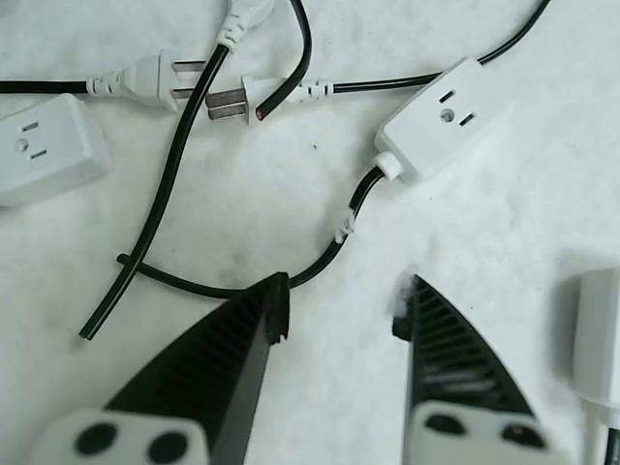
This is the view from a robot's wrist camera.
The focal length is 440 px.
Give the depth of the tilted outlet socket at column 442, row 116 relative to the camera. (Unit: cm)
17.4 centimeters
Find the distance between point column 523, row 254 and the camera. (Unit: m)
0.181 meters
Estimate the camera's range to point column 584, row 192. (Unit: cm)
18.7 centimeters
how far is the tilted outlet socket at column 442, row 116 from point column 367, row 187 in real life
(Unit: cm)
4.1 centimeters
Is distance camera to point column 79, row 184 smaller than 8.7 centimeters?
No
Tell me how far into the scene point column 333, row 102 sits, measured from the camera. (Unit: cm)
19.5 centimeters
